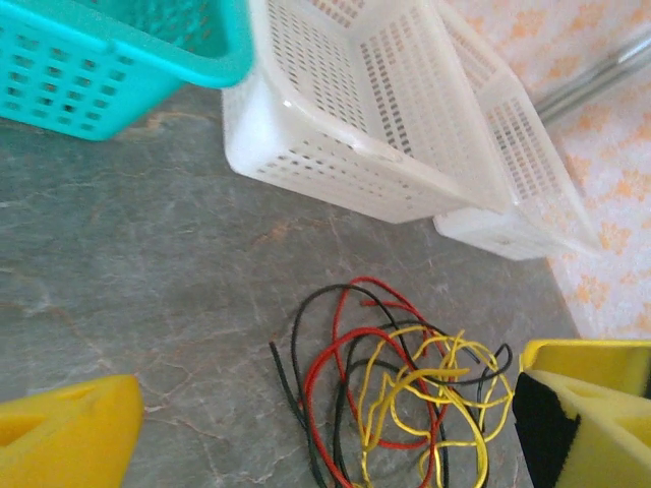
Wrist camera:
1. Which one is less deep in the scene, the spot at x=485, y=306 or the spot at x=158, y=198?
The spot at x=158, y=198, I think.
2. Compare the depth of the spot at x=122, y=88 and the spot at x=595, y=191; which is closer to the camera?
The spot at x=122, y=88, it seems.
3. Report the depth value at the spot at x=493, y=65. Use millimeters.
The spot at x=493, y=65 sits about 625 millimeters away.
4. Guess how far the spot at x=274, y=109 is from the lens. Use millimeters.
219 millimeters or so.
